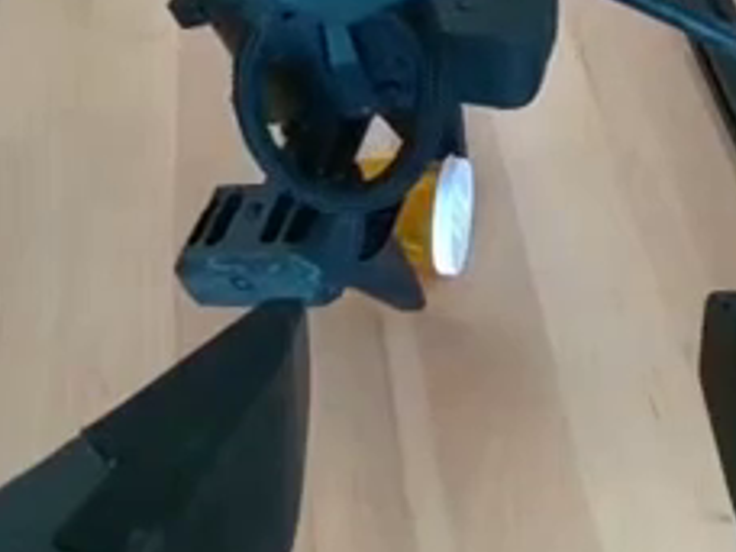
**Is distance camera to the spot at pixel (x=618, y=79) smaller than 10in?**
no

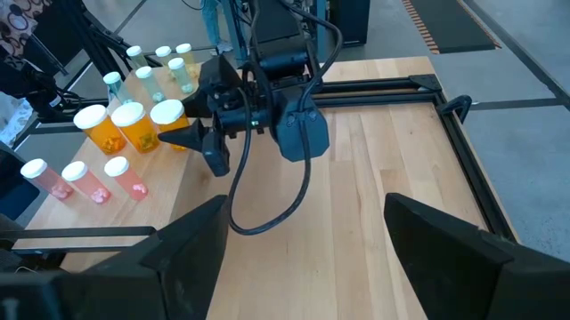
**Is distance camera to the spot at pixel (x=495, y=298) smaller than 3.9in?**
yes

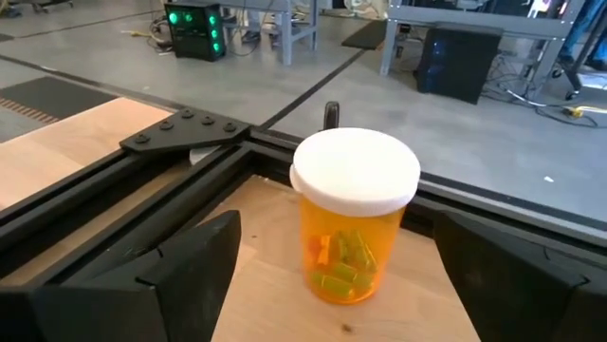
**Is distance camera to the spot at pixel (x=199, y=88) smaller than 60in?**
no

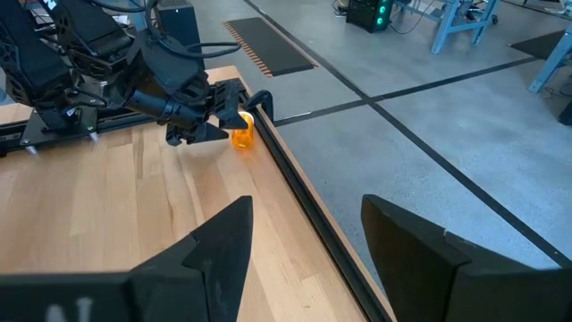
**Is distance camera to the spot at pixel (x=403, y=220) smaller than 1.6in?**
no

